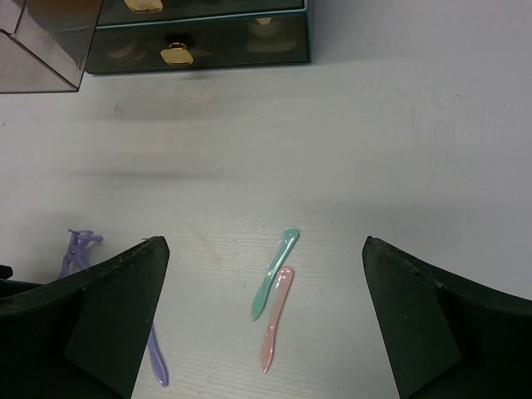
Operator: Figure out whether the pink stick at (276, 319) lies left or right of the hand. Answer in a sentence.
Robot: Measured against the claw, the pink stick at (276, 319) lies right.
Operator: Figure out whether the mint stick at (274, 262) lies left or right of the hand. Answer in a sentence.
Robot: Measured against the claw, the mint stick at (274, 262) lies right.
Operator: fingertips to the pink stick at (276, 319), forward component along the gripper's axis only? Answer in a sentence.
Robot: Moving straight along its axis, the tool tip reaches the level of the pink stick at (276, 319) after 4.4 cm.
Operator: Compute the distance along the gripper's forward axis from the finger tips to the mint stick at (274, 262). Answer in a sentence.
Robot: The gripper's remaining advance to be level with the mint stick at (274, 262) is 9.7 cm.
